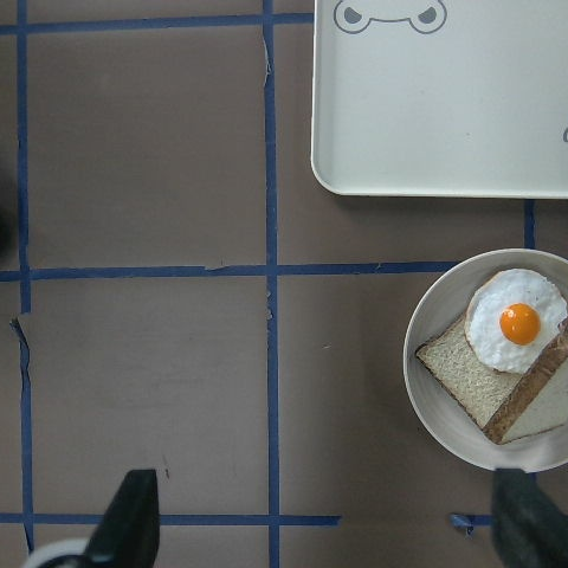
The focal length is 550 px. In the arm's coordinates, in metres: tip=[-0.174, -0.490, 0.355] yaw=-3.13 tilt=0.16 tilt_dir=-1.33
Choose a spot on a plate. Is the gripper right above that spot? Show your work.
Plate: at (547, 450)
Where the gripper would land: (308, 361)
Gap right in the picture: about 0.213 m
Gap up in the picture: about -0.082 m
Picture right, in the arm's axes = (cos(yaw), sin(yaw)) = (cos(-3.13), sin(-3.13)) = (-1.000, -0.012)
Picture up, in the arm's axes = (-sin(yaw), cos(yaw)) = (0.012, -1.000)
Move = gap right * picture right + gap up * picture up = 0.213 * (-1.000, -0.012) + (-0.082) * (0.012, -1.000) = (-0.214, 0.079) m
Target = tip + move = (-0.174, -0.490) + (-0.214, 0.079) = (-0.388, -0.411) m
Length of the move = sqrt((-0.214)^2 + 0.079^2) = 0.228 m
Lined up (within 0.02 m)? 0.228 >= 0.02, so no
